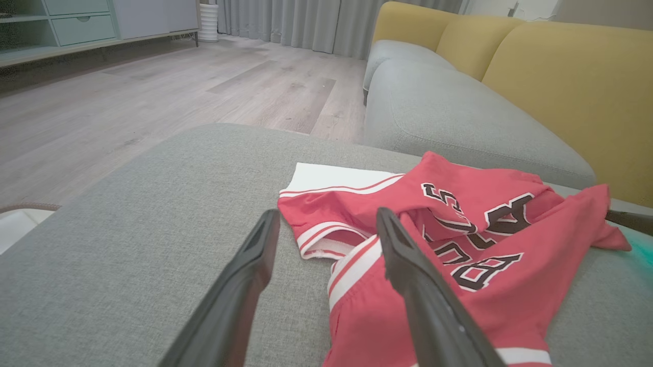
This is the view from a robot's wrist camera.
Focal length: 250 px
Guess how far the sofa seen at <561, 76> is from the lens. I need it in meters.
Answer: 0.831 metres
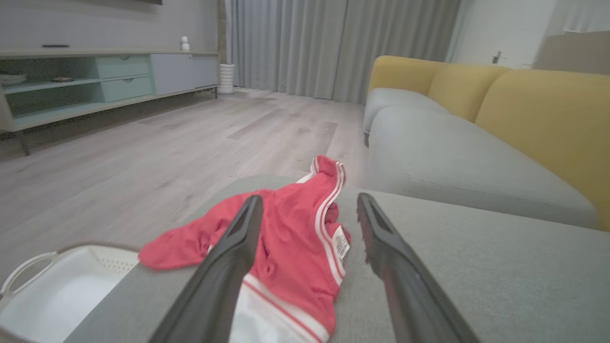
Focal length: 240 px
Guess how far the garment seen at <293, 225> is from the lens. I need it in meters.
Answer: 0.293 metres
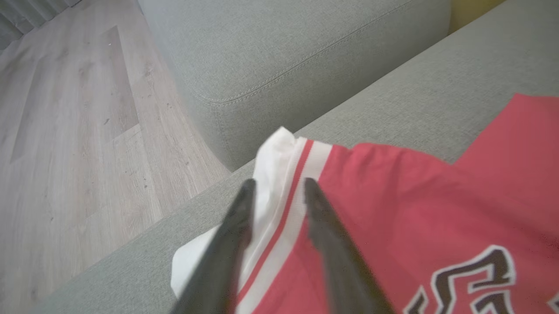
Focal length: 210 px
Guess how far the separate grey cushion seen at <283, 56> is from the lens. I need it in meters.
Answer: 0.338 metres
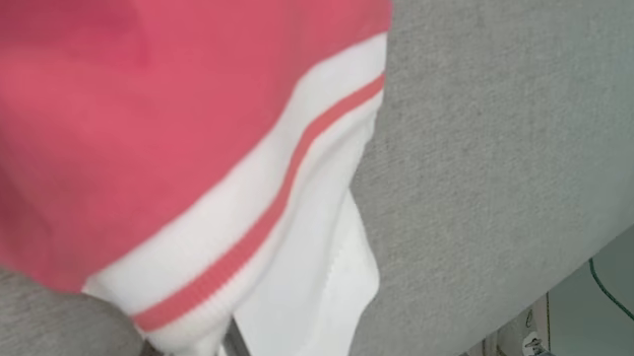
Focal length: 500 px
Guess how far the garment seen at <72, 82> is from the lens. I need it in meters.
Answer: 0.071 metres
